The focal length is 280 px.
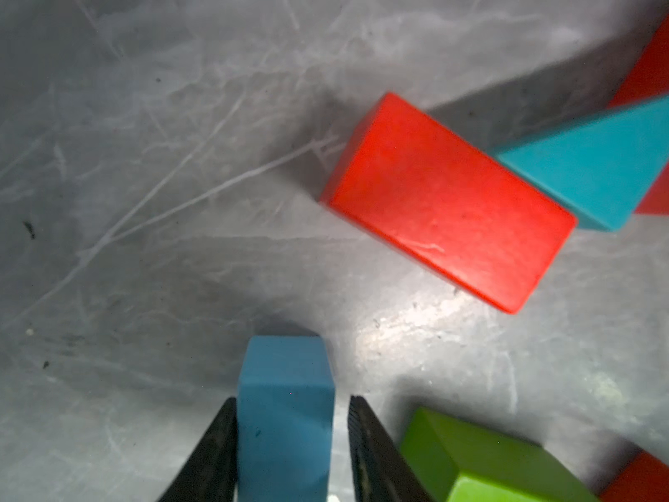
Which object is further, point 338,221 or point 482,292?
point 338,221

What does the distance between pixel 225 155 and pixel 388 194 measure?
0.06m

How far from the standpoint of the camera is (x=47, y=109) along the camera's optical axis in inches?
3.26

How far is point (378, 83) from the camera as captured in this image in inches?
3.79

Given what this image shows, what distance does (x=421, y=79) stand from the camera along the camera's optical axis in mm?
98

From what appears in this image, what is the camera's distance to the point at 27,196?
0.09 m

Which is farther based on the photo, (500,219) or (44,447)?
(44,447)

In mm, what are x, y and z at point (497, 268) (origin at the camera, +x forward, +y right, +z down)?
(80, 43, 4)

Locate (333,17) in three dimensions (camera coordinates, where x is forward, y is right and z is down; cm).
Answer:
(9.1, -0.1, -7.0)

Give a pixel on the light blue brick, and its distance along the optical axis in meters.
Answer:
[284,412], 0.075 meters

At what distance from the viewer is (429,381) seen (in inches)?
4.60

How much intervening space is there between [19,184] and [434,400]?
17.1 centimetres

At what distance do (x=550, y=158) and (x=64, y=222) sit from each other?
15.0 cm

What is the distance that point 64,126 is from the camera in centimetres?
8.4

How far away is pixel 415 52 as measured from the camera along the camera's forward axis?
96 mm

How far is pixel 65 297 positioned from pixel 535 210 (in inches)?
6.04

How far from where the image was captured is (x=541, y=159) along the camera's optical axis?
0.08 m

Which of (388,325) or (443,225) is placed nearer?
(443,225)
